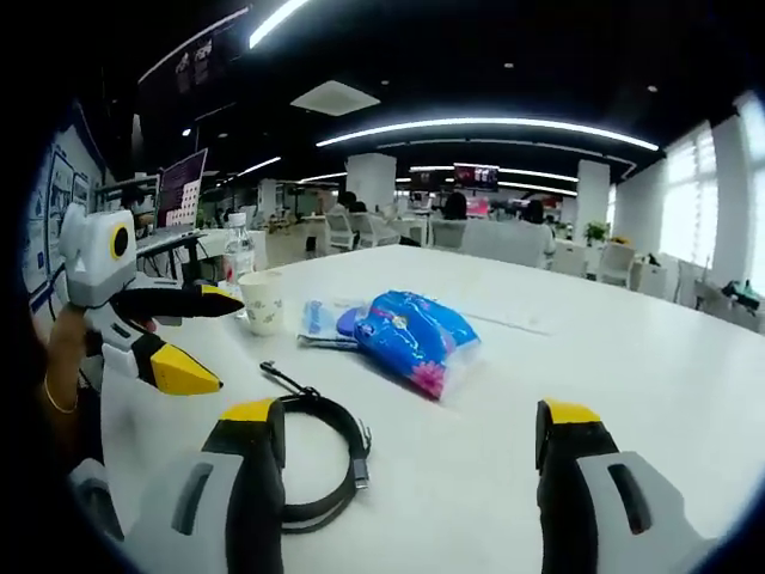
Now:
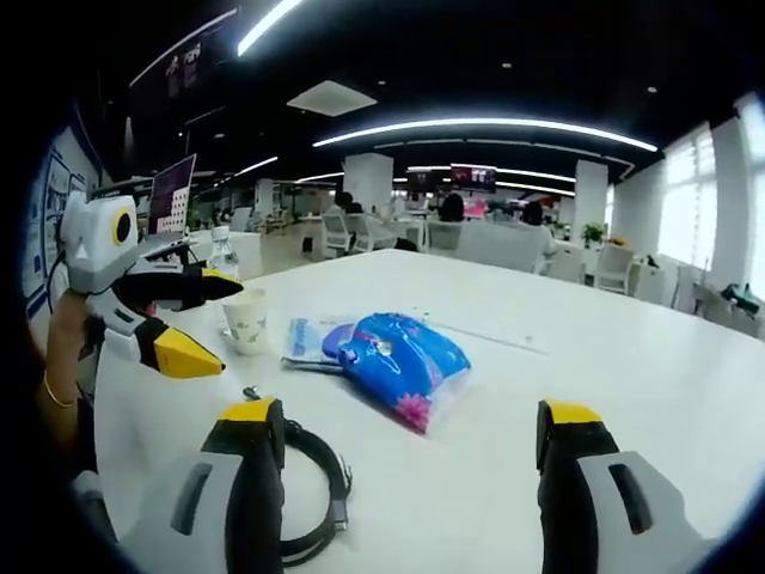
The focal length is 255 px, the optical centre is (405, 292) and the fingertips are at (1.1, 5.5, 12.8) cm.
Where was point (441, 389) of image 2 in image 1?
[454, 357]
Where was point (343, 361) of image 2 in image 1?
[359, 336]
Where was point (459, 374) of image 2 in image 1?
[470, 345]
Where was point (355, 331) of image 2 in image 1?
[371, 308]
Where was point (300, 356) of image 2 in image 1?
[316, 334]
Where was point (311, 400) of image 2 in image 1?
[327, 373]
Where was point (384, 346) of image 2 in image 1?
[399, 320]
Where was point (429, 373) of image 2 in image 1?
[444, 342]
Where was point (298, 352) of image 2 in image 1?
[313, 331]
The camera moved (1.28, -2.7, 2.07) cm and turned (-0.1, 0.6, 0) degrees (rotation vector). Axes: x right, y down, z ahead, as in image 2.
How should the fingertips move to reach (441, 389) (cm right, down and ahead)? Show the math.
Same point in image 1: (454, 357)
Lens distortion: too large to triangulate
Estimated depth ≈ 22.2 cm
Right of the camera ≈ 3.3 cm
Down from the camera ≈ 9.0 cm
From the fingertips = (right, down, depth) - fingertips = (3.3, 9.0, 22.2) - (1.1, 5.5, 12.8) = (2.2, 3.5, 9.4) cm
Is that point where the fingertips would close? no
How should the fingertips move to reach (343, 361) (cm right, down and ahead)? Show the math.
Same point in image 1: (359, 336)
Lens distortion: too large to triangulate
Estimated depth ≈ 27.4 cm
Right of the camera ≈ -7.0 cm
Down from the camera ≈ 7.9 cm
From the fingertips = (right, down, depth) - fingertips = (-7.0, 7.9, 27.4) - (1.1, 5.5, 12.8) = (-8.1, 2.4, 14.6) cm
Is that point where the fingertips would close? no
